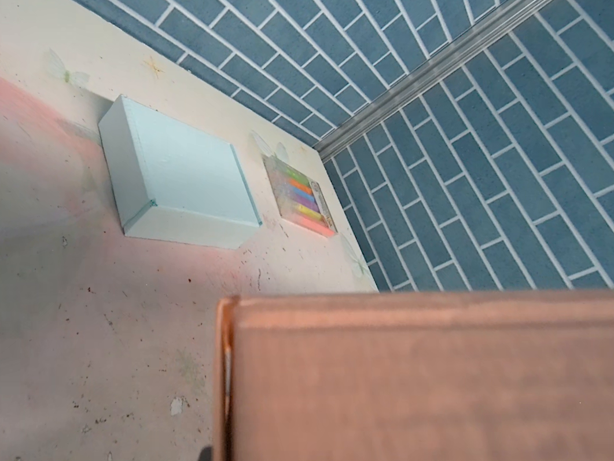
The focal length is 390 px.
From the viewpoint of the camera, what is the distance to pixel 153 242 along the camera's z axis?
0.324 m

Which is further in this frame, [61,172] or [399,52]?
[399,52]

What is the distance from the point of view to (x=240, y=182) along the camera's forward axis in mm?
419

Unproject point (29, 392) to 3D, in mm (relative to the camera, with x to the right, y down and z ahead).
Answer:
(-155, 85, 190)

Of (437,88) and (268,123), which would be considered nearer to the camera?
(268,123)

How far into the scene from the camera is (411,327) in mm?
65

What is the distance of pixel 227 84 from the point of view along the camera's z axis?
0.647 meters

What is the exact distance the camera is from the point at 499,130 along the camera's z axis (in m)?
0.786

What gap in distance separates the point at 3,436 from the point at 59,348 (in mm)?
53

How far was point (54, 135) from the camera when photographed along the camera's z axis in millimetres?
282

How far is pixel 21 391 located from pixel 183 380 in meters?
0.119

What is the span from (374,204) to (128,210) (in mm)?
646

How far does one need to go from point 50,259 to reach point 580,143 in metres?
0.786

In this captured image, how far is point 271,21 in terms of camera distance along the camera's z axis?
57.9 cm

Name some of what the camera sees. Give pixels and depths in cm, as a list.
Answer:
- panel (499, 430): 5.6 cm

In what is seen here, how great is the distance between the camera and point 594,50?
74.1cm

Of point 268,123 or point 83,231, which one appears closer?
point 83,231

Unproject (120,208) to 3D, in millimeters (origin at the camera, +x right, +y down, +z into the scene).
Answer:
(-157, -16, 301)
